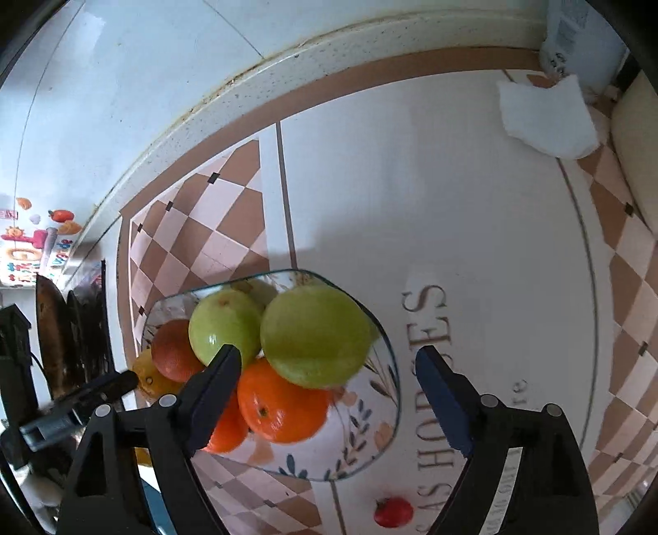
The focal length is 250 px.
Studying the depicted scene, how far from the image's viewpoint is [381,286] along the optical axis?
0.553ft

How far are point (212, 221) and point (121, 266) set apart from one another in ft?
0.802

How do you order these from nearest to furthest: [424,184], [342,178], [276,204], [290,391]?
1. [290,391]
2. [424,184]
3. [342,178]
4. [276,204]

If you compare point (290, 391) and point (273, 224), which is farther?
point (273, 224)

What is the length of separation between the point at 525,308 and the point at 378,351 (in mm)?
105

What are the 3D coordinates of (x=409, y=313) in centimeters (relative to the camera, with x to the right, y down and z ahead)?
(5.4, 2.2, 16.1)

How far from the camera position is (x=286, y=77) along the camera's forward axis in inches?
7.27

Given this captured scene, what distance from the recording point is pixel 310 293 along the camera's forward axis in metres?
0.129

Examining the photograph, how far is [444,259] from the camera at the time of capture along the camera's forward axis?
6.06 inches

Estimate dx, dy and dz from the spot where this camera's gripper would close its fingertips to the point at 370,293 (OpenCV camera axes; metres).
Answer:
(0.028, -0.027, 0.042)

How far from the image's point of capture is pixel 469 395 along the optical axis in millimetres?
71

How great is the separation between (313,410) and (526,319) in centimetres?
14.9

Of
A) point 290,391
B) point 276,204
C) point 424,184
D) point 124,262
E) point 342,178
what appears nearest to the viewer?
point 290,391

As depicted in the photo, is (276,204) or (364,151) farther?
(276,204)

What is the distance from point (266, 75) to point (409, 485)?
382mm

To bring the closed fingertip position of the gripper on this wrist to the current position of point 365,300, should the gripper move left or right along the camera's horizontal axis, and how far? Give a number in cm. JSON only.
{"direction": "right", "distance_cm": 2.5}

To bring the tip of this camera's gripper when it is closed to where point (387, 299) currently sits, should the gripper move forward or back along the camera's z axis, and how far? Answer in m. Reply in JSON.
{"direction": "forward", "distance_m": 0.038}

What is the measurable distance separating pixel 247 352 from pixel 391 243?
0.118 m

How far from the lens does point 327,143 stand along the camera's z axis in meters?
0.189

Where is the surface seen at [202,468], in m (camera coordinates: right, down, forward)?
(-0.164, 0.248, 0.236)

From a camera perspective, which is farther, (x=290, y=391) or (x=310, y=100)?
(x=310, y=100)

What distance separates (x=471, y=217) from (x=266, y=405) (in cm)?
17.5

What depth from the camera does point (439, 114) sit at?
0.507 feet

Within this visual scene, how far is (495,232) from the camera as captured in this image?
0.141m

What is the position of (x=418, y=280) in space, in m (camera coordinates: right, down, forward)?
(0.060, 0.000, 0.160)

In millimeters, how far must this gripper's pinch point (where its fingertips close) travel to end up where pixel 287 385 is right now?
33

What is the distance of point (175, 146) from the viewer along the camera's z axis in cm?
23.8
